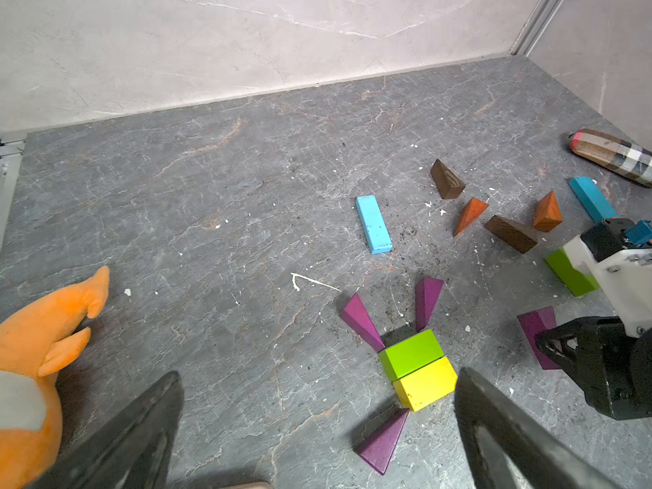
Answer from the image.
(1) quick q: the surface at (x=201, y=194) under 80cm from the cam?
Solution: yes
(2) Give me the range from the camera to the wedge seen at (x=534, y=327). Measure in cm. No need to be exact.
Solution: Estimated at 33cm.
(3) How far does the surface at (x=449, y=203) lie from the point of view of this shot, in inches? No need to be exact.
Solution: Around 17in.
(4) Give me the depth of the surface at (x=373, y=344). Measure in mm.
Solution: Roughly 316mm.
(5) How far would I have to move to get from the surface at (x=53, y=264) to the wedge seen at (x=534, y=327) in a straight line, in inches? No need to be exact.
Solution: Around 23in, point to point.
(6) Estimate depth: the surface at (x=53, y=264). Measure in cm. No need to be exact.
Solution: Its depth is about 33cm.
